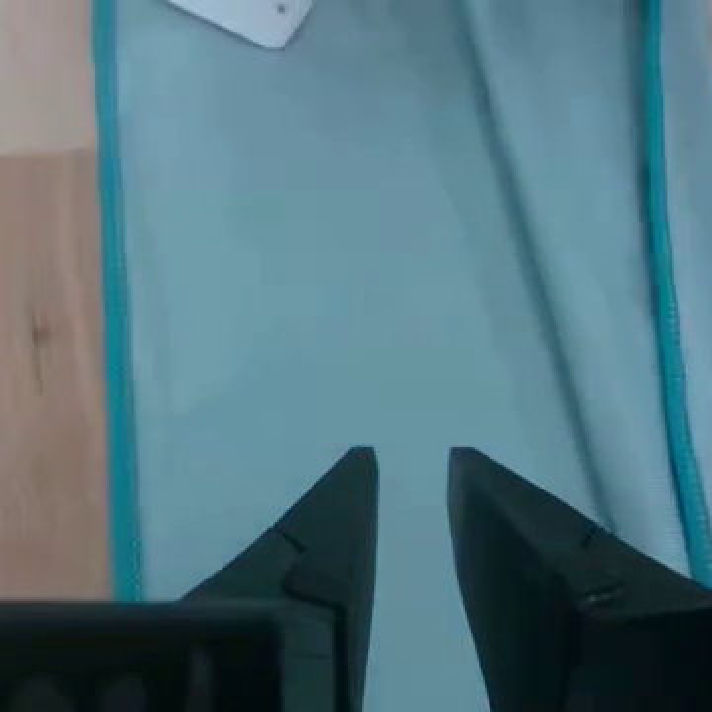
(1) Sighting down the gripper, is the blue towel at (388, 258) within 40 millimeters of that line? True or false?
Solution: true
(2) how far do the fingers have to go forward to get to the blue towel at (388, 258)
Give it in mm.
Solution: approx. 94 millimeters
